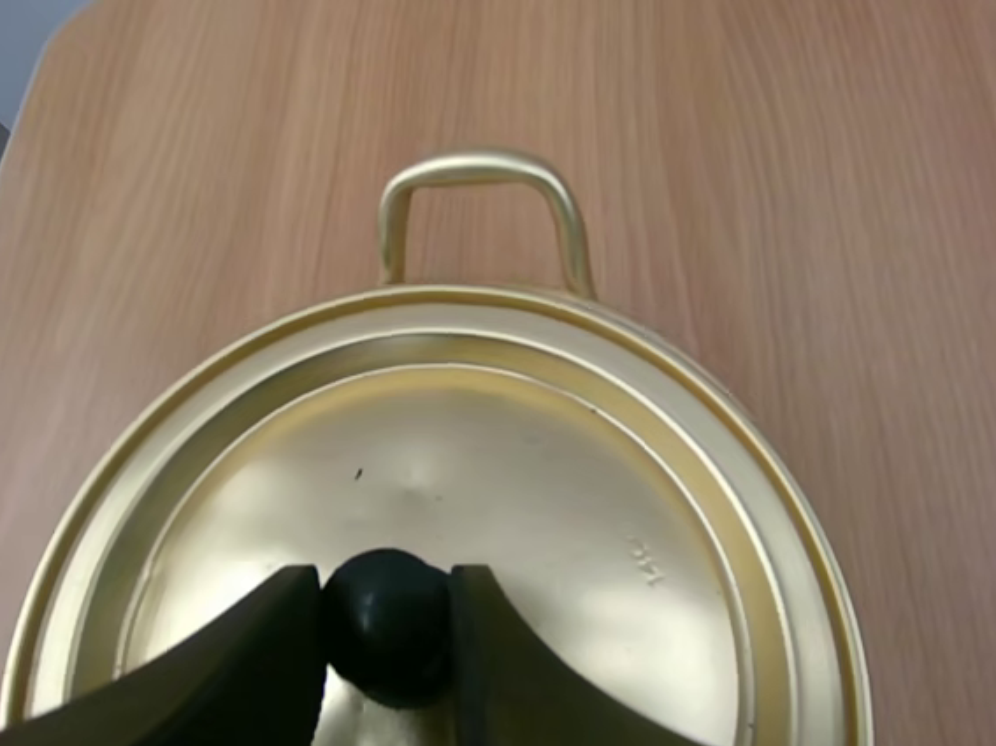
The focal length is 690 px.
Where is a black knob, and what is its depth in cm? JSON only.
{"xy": [387, 609], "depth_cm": 11.3}
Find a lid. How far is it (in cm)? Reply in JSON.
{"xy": [515, 430], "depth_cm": 15.7}
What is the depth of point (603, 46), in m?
0.287
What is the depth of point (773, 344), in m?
0.230
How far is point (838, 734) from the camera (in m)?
0.126
